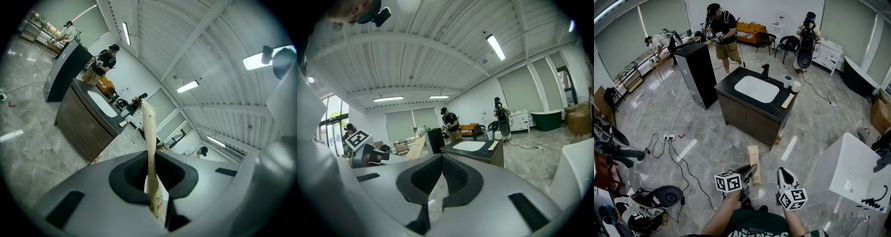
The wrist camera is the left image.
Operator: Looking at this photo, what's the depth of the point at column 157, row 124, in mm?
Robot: 4049 millimetres.
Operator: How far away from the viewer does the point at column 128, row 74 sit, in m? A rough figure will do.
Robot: 3.41 metres.
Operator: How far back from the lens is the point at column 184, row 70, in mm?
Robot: 1930 millimetres.
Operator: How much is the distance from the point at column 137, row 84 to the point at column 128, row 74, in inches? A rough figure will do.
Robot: 30 inches.
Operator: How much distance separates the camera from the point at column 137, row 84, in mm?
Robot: 3566 millimetres.
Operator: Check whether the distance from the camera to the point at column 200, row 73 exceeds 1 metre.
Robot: Yes.
